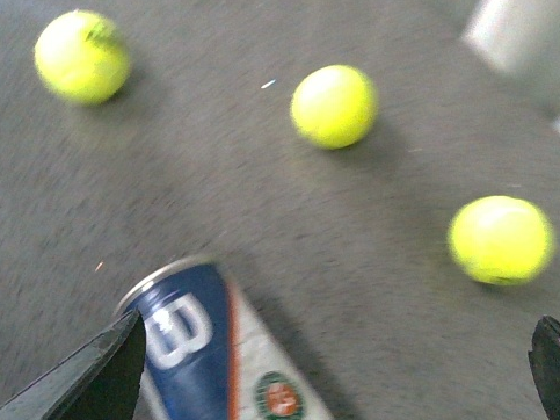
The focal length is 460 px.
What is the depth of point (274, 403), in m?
0.242
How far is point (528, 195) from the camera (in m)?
0.429
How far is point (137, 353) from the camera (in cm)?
9.5
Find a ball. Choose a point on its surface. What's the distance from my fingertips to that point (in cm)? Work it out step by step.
Where the fingertips would meet: pixel (329, 327), depth ≈ 10.0 cm
Ball: pixel (335, 101), depth ≈ 36.8 cm
Forward = object depth - fingertip depth = 36.8 - 10.0 = 26.8 cm
Right of the fingertips ≈ 2.5 cm
Down from the fingertips ≈ -12.0 cm
Straight-line distance = √(forward² + right² + down²) = √(26.8² + 2.5² + (-12.0)²) = 29.5 cm
